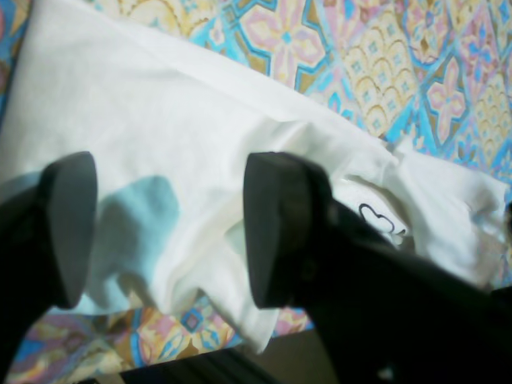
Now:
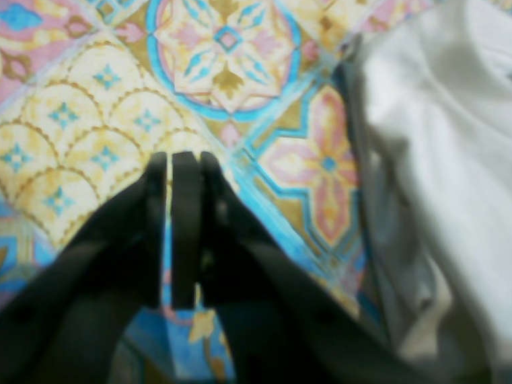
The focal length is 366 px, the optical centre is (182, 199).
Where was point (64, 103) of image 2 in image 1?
out of view
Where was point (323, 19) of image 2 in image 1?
out of view
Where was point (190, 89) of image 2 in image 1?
out of view
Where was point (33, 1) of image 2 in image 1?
out of view
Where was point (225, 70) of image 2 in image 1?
out of view
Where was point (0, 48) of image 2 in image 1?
out of view
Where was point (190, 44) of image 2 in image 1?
out of view
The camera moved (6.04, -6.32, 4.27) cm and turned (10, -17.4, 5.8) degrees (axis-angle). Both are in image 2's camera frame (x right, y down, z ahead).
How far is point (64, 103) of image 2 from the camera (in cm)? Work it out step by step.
Same point in image 1: out of view, so can't triangulate
Depth ≈ 16.9 cm
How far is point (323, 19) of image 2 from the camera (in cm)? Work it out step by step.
Same point in image 1: out of view, so can't triangulate
Depth ≈ 21.0 cm
